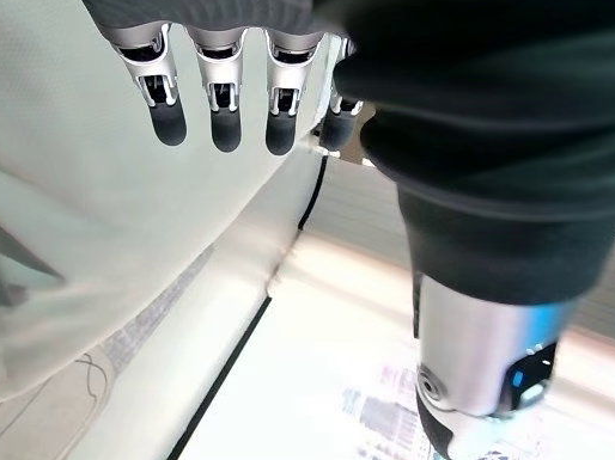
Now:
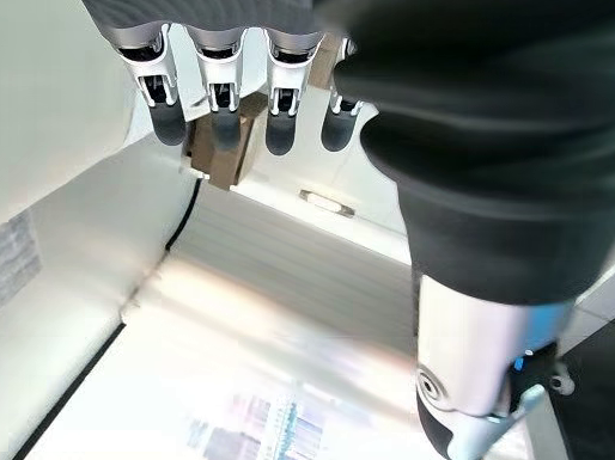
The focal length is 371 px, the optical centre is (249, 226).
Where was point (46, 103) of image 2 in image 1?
hidden
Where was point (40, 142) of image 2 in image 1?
hidden
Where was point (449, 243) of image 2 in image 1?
on the gripper
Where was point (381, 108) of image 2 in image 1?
on the gripper
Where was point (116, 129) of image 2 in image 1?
[310, 121]
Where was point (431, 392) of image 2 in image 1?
on the gripper
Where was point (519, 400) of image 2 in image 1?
on the gripper
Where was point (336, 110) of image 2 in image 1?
on the gripper
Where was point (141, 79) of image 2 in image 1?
on the gripper
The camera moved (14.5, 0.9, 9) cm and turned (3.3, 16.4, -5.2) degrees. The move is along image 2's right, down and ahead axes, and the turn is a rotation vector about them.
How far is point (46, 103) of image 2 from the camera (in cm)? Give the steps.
In image 1: hidden, so can't triangulate
Estimated depth ≈ 43.7 cm
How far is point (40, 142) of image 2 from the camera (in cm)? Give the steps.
In image 1: hidden, so can't triangulate
Estimated depth ≈ 46.1 cm
